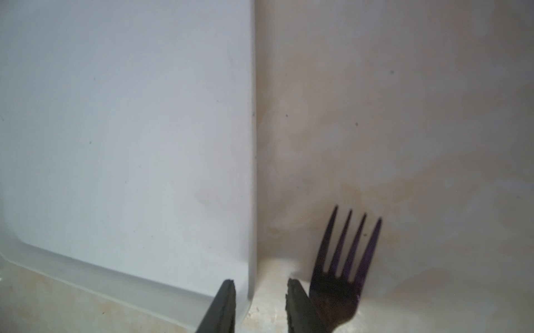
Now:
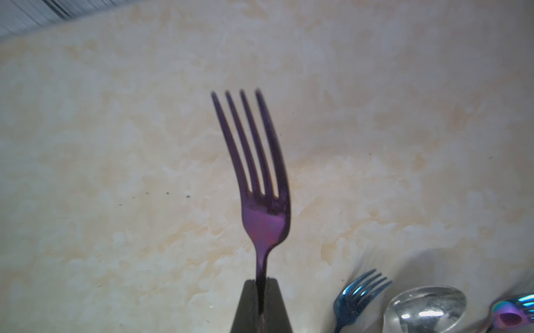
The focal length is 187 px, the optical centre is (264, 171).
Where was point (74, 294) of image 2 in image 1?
[86, 312]
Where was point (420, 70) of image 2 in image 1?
out of view
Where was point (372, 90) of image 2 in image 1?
out of view
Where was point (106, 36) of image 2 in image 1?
out of view
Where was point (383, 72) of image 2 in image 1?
out of view
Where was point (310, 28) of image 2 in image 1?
out of view
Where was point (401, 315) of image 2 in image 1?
out of view
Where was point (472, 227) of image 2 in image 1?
out of view
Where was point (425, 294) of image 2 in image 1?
out of view
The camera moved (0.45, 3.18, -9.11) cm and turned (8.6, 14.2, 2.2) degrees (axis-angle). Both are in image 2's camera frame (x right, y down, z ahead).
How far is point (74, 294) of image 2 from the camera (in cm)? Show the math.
Match in image 1: (86, 312)
Lens distortion: small, but non-square pixels can throw off triangulation
Depth by eye ≈ 20.3 cm
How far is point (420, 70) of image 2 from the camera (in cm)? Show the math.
Match in image 1: out of view, so can't triangulate
Depth by eye ≈ 17.7 cm
